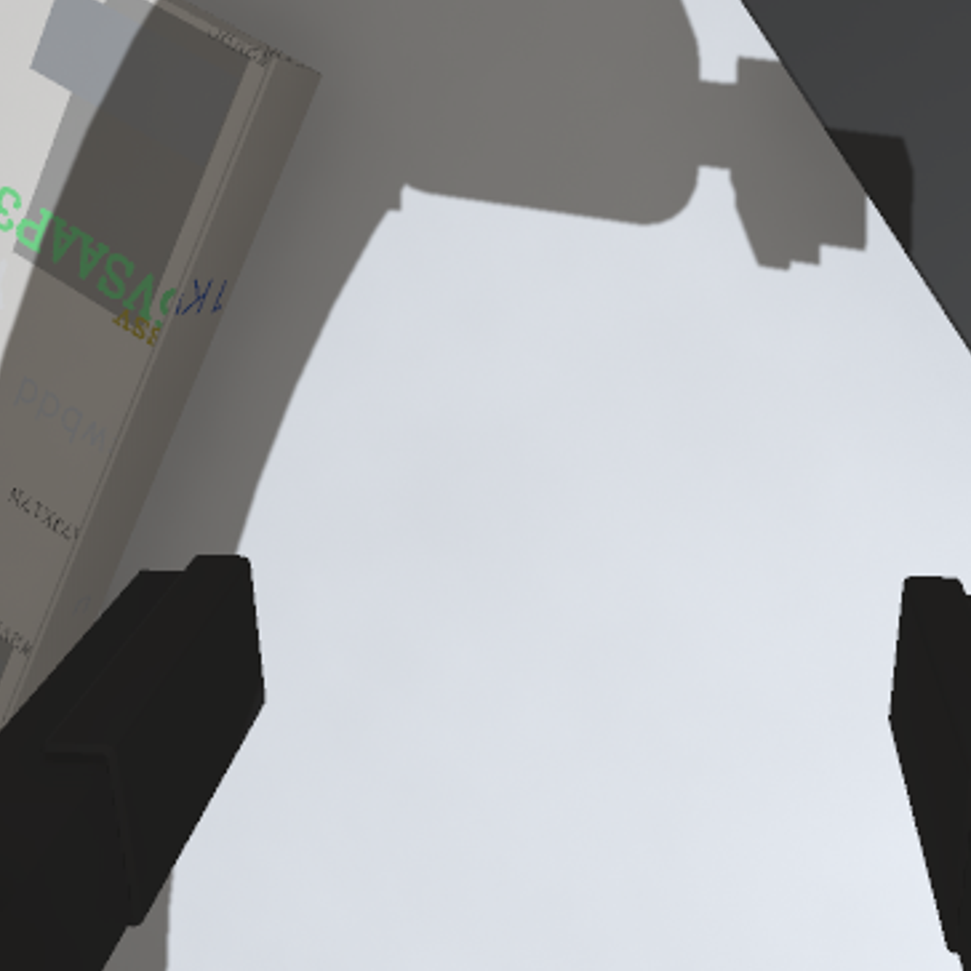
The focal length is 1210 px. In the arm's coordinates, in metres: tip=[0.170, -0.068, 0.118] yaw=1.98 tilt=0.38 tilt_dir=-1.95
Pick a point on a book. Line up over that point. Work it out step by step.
Book: at (1, 278)
Where the gripper would land: (783, 482)
Offset right in the image: about -0.177 m
Offset up in the image: about 0.035 m
Image right, in the arm's axes = (cos(yaw), sin(yaw)) = (cos(1.98), sin(1.98)) = (-0.398, 0.917)
Image up, in the arm's axes = (-sin(yaw), cos(yaw)) = (-0.917, -0.398)
Move = offset right * image right + offset up * image up = -0.177 * (-0.398, 0.917) + 0.035 * (-0.917, -0.398) = (0.038, -0.176) m
New position = tip + move = (0.170, -0.068) + (0.038, -0.176) = (0.208, -0.244) m
Length of the move = sqrt(0.038^2 + (-0.176)^2) = 0.180 m
Lined up before moving (within 0.02 m)? 0.180 >= 0.02, so no
